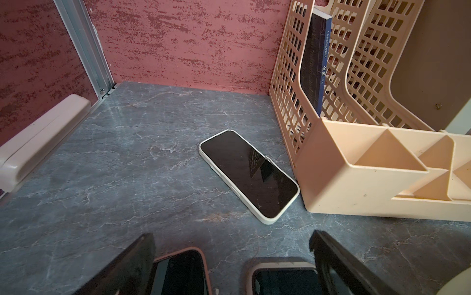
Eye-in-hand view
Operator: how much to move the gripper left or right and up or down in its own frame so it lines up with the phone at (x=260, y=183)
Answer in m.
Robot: right: 0.037 / down: 0.057
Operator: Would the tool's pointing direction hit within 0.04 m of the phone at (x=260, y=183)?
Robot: No
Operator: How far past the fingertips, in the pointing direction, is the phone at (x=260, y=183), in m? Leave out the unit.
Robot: 0.118
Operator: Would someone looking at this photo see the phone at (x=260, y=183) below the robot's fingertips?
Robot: No
